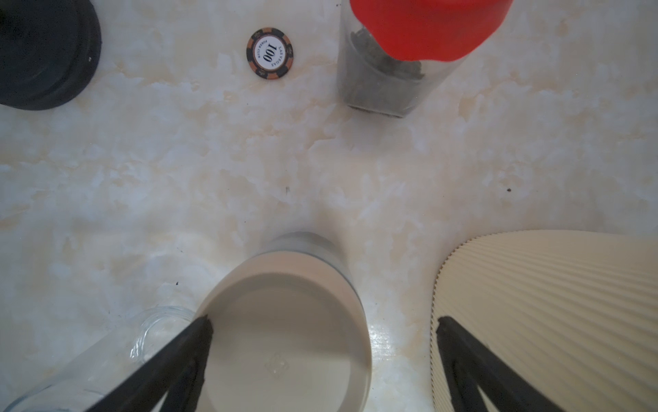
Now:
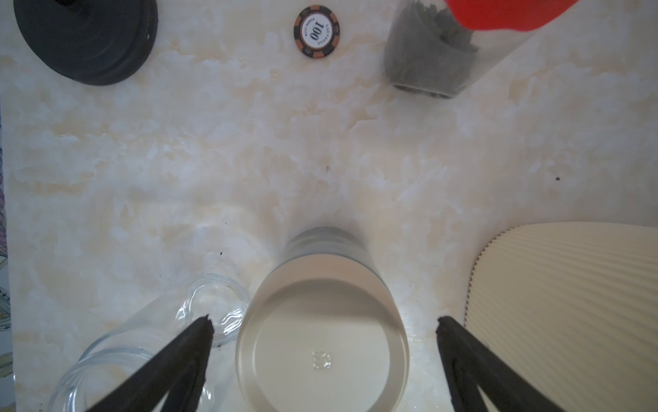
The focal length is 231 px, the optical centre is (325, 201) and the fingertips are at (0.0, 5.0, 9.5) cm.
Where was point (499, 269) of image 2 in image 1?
[458, 282]
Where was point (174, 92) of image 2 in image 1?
[121, 116]
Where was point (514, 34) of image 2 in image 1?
[439, 64]
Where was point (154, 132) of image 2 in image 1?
[99, 157]
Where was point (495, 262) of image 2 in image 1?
[456, 274]
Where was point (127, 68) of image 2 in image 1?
[67, 92]
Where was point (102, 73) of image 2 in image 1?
[38, 98]
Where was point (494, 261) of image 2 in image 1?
[454, 274]
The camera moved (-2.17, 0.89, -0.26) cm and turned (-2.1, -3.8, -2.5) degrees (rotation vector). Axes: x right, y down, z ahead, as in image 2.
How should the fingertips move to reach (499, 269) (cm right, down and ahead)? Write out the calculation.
Same point in image 1: (458, 282)
Lens distortion: small
Without the rotation = (458, 282) rotated by (2.1, 3.8, 2.5) degrees = (474, 282)
Parallax in x = 474 - 499 = -25 px
Pixels from centre = 474 - 325 = 149 px
Depth = (focal length · move right - pixels from centre · move ahead) / parallax = (231 · (-2.17) - 149 · (-0.26)) / (-25) = (-501.27 - (-38.74)) / (-25) = -462.53 / (-25) = 18.5 cm
Right of the camera ≈ 14.0 cm
Down from the camera ≈ 5.1 cm
Offset = (right, down, depth) - fingertips = (14.0, 5.1, 18.5) - (0.0, 5.0, 9.5) = (14.0, 0.1, 9.0) cm
Between the fingers? no
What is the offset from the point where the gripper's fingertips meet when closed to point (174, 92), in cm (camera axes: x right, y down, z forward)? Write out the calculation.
Same point in image 1: (121, 116)
Lens distortion: small
Without the rotation = (121, 116) rotated by (2.1, 3.8, 2.5) degrees = (148, 103)
Parallax in x = 148 - 174 = -26 px
Pixels from centre = 148 - 325 = -177 px
Depth = (focal length · move right - pixels from centre · move ahead) / parallax = (231 · (-2.17) - (-177) · (-0.26)) / (-26) = (-501.27 - 46.02) / (-26) = -547.29 / (-26) = 21.0 cm
Right of the camera ≈ -13.8 cm
Down from the camera ≈ -9.2 cm
Offset = (right, down, depth) - fingertips = (-13.8, -9.2, 21.0) - (0.0, 5.0, 9.5) = (-13.8, -14.2, 11.5) cm
Between the fingers? no
